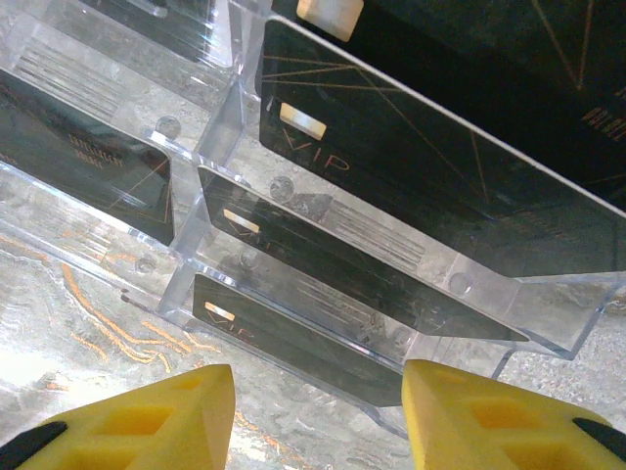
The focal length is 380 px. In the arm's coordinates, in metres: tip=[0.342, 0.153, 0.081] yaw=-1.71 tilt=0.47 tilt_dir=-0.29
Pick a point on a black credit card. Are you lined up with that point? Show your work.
Black credit card: pixel (531, 70)
Going straight down, the gripper lands at: (305, 325)
Error right in the picture ≈ 0.034 m
Error up in the picture ≈ 0.061 m
Picture right, in the arm's axes = (cos(yaw), sin(yaw)) = (cos(-1.71), sin(-1.71)) = (-0.139, -0.990)
Picture up, in the arm's axes = (-sin(yaw), cos(yaw)) = (0.990, -0.139)
Move = error right * picture right + error up * picture up = 0.034 * (-0.139, -0.990) + 0.061 * (0.990, -0.139) = (0.056, -0.042) m
New position = tip + move = (0.342, 0.153) + (0.056, -0.042) = (0.398, 0.111) m
Distance to move = sqrt(0.056^2 + (-0.042)^2) = 0.070 m
Lined up (within 0.02 m)? 0.070 >= 0.02, so no
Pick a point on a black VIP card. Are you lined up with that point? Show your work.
Black VIP card: pixel (99, 165)
Going straight down, the gripper lands at: (305, 325)
Error right in the picture ≈ -0.055 m
Error up in the picture ≈ 0.056 m
Picture right, in the arm's axes = (cos(yaw), sin(yaw)) = (cos(-1.71), sin(-1.71)) = (-0.139, -0.990)
Picture up, in the arm's axes = (-sin(yaw), cos(yaw)) = (0.990, -0.139)
Move = error right * picture right + error up * picture up = -0.055 * (-0.139, -0.990) + 0.056 * (0.990, -0.139) = (0.063, 0.047) m
New position = tip + move = (0.342, 0.153) + (0.063, 0.047) = (0.405, 0.200) m
Distance to move = sqrt(0.063^2 + 0.047^2) = 0.079 m
Lined up (within 0.02 m)? 0.079 >= 0.02, so no
